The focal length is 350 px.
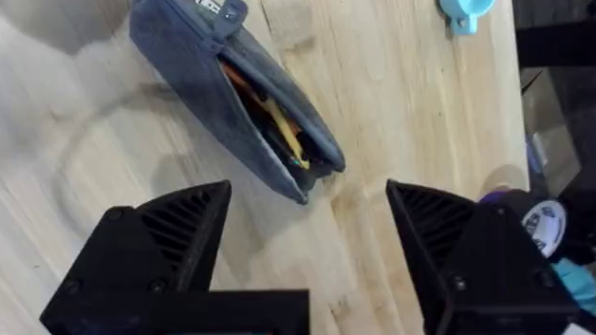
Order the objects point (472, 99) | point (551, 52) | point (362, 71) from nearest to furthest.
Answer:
point (362, 71)
point (472, 99)
point (551, 52)

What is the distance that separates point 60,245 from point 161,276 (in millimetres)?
284

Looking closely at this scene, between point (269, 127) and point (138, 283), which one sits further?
point (269, 127)

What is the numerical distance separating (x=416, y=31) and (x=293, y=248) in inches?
11.58

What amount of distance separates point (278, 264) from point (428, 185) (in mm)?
224

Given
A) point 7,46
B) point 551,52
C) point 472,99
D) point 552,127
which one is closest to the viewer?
point 7,46

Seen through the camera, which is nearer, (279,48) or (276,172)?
(276,172)

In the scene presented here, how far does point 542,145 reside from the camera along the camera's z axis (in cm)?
166.0

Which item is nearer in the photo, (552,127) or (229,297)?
(229,297)

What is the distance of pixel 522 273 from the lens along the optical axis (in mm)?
112

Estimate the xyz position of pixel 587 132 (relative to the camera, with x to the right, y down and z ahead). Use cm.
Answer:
(162.1, -19.7, 190.2)

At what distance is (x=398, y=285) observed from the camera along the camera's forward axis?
0.493 metres

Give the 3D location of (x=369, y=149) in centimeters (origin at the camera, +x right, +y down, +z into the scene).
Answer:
(8.7, -2.2, 42.0)

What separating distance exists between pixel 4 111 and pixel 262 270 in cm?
29.1

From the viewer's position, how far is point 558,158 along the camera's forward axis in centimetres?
174.0

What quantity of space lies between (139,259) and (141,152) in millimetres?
238

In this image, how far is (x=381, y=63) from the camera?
1.300ft

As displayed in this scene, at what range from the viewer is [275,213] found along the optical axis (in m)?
0.400

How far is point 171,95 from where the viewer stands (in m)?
0.332

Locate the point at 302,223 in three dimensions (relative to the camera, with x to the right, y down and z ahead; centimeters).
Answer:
(0.5, 6.7, 41.5)

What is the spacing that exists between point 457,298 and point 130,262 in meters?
0.108

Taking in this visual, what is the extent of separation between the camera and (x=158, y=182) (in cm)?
34.8

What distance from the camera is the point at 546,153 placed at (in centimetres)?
168.5
